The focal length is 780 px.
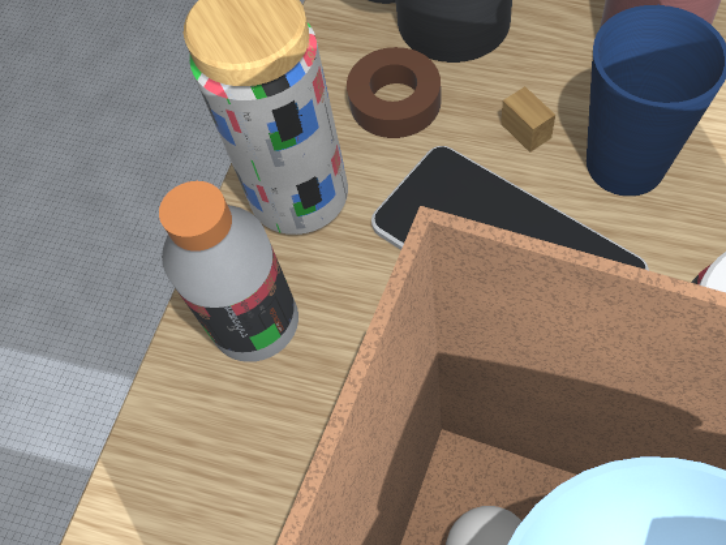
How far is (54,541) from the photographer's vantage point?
1100 mm

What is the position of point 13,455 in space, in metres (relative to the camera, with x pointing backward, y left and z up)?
(-1.165, 0.497, -0.262)

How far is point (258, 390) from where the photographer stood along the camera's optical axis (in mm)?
451

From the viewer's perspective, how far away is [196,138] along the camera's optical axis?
1403 millimetres

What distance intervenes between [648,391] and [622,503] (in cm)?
4.2

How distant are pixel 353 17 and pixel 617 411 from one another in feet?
1.252

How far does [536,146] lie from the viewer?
0.508 m

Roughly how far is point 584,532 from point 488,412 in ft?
0.349

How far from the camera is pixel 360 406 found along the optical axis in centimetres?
21.9

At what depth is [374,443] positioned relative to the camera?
0.837ft

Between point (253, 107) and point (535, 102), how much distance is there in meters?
0.200

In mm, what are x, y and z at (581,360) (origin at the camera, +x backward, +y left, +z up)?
(-279, -80, -32)

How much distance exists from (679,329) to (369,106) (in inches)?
12.75

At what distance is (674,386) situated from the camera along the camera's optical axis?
10.56 inches

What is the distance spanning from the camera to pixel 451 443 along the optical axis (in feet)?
1.382

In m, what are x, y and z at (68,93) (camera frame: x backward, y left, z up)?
(-1.482, 0.535, 0.327)

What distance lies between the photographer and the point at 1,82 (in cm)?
151.0
